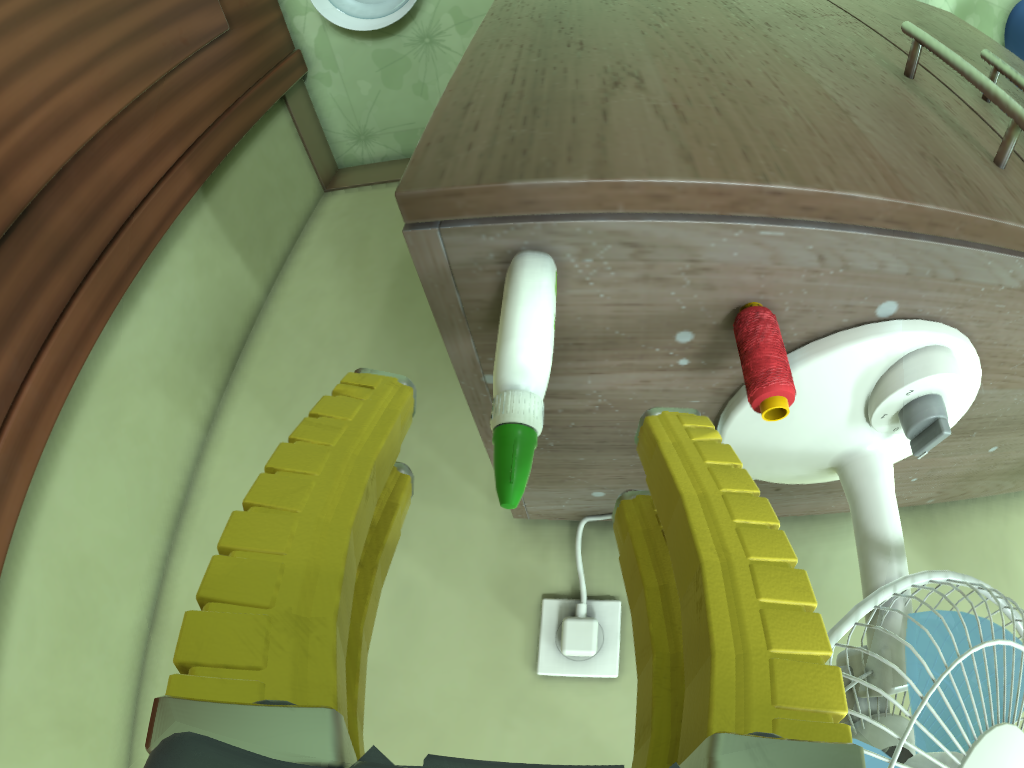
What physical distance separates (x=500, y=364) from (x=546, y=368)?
0.71 inches

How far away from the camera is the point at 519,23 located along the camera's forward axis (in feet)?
1.104

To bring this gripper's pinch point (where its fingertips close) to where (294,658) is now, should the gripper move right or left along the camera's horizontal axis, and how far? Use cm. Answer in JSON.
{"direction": "left", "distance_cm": 3.2}

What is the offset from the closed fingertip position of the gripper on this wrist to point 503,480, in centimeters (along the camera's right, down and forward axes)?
(-0.6, 1.2, 3.5)

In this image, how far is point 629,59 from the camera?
0.868 feet

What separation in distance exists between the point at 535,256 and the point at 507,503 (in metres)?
0.107

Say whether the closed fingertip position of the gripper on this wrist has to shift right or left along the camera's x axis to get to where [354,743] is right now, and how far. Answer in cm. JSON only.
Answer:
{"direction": "left", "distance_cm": 3.1}

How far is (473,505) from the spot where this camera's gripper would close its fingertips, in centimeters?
44.8

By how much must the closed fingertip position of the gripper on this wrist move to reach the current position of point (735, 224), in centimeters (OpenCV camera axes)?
(9.4, -9.3, 4.9)

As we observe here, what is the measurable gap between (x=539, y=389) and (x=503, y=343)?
0.023 meters

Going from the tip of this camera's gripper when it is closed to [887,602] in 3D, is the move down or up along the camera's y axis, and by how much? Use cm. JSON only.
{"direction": "down", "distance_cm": 10.7}

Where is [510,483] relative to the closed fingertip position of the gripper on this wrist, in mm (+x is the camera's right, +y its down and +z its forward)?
(-3, 13, 34)

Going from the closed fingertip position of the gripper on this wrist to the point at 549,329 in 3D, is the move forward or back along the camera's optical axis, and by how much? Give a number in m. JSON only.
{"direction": "forward", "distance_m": 0.053}

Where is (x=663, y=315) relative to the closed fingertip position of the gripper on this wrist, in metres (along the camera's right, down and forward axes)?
(0.076, -0.059, 0.104)

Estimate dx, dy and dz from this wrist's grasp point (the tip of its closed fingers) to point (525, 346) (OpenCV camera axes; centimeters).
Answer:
(0.3, -3.8, 4.6)

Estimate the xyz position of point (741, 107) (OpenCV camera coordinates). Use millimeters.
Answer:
(122, -147, 217)

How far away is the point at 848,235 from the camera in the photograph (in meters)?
0.186

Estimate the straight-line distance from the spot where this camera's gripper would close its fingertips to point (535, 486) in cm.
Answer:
32.2

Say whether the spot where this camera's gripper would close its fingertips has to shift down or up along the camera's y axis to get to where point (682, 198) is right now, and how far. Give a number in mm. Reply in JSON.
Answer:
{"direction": "up", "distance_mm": 101}

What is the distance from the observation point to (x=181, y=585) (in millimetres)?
548
